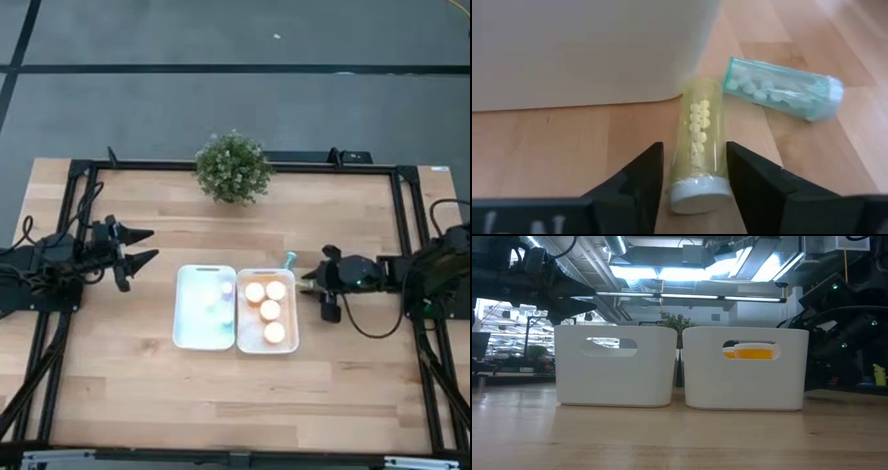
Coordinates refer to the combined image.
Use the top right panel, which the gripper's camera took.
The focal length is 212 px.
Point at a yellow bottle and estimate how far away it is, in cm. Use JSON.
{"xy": [696, 144], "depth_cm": 9.5}
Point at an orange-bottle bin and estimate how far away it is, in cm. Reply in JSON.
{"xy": [589, 45], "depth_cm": 8.5}
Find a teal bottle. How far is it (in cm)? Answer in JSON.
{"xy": [782, 89], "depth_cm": 12.0}
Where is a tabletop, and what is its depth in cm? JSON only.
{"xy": [549, 149], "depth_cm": 10.7}
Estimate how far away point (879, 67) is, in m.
0.162
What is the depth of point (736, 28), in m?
0.173
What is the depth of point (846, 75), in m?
0.155
